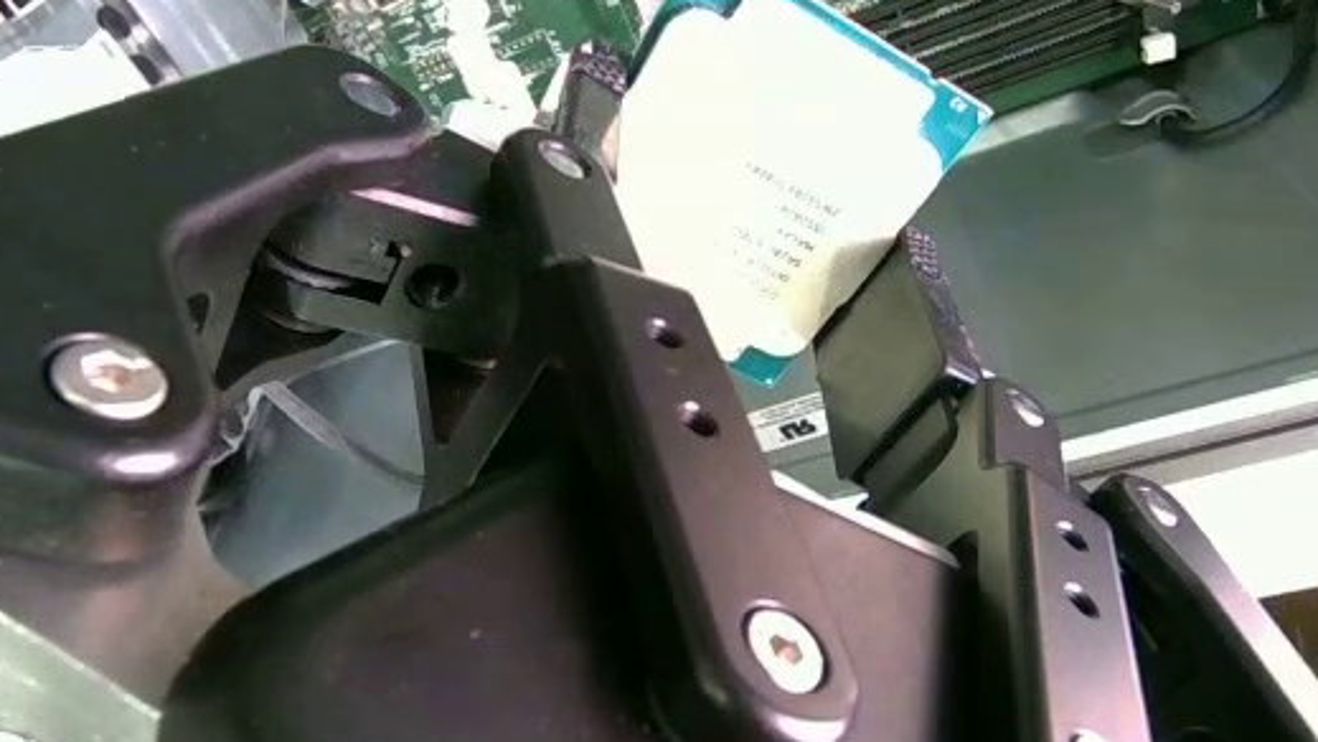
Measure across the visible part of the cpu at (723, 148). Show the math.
Actual size ≈ 3.8 cm
Endpoints: (631, 90), (882, 249)
Apparent size = √((882 − 631)² + (249 − 90)²) = 297 px
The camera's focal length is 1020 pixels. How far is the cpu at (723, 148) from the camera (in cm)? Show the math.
Distance = focal length × actual size ÷ apparent size = 1020 × 3.8 ÷ 297 = 13.1 cm
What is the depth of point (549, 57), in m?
0.301
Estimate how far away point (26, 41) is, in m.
0.231
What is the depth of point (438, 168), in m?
0.103
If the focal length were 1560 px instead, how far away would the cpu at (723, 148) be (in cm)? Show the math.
Distance = focal length × actual size ÷ apparent size = 1560 × 3.8 ÷ 297 = 20.0 cm
